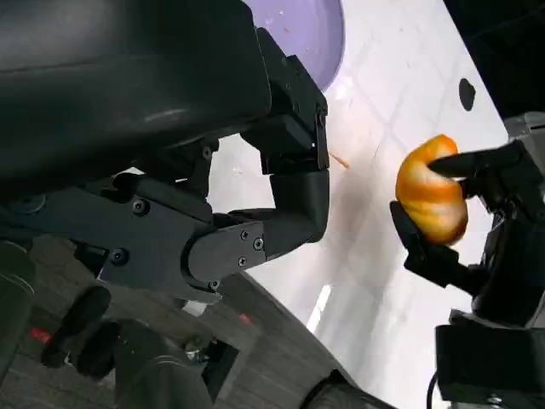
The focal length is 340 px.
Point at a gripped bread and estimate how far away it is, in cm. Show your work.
Pixel: (430, 200)
Opposite edges: (422, 144), (438, 244)
Apparent size = sqrt((438 - 422)^2 + (244 - 144)^2) = 101 px
Actual size ≈ 8.4 cm
Depth = focal length * actual size / apparent size = 340 * 8.4 / 101 = 28.3 cm
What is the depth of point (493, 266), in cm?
24.1
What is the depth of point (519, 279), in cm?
22.6
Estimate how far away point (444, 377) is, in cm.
21.8
